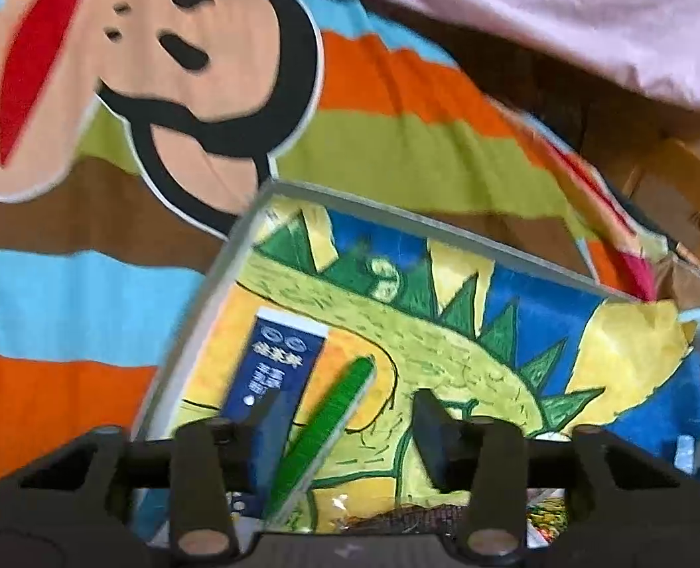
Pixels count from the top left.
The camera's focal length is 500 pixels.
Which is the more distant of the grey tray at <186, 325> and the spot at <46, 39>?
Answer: The farther one is the spot at <46, 39>.
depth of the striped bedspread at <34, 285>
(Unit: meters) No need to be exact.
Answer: Somewhere near 0.24 m.
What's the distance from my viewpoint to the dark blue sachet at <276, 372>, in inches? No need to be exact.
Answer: Looks like 11 in.
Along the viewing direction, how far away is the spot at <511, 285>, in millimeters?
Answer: Roughly 361 mm.
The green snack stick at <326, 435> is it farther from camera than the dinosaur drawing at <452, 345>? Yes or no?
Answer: No.
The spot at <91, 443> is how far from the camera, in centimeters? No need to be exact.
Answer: I'd say 9 cm.
